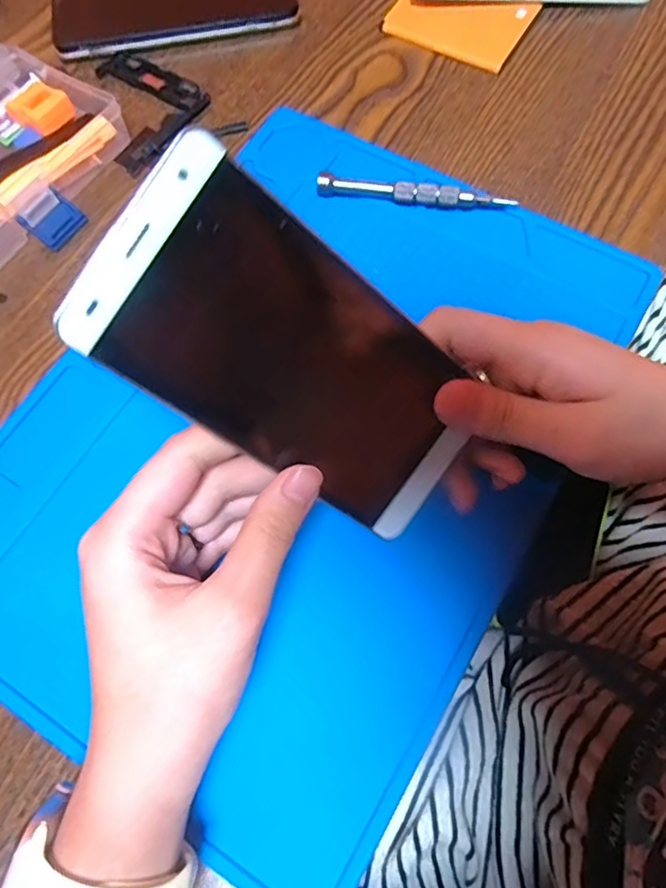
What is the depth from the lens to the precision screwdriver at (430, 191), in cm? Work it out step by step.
Edges: (316, 183), (518, 205)
Physical size across the view ~ 10.7 cm
Apparent size = sqrt((518 - 316)**2 + (205 - 183)**2) = 203 px
Focal length ~ 570 px
Distance = focal length * physical size / apparent size = 570 * 10.7 / 203 = 30.0 cm
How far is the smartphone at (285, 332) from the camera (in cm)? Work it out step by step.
Edges: (111, 226), (451, 464)
Physical size across the view ~ 13.8 cm
Apparent size = sqrt((451 - 111)**2 + (464 - 226)**2) = 415 px
Distance = focal length * physical size / apparent size = 570 * 13.8 / 415 = 19.0 cm
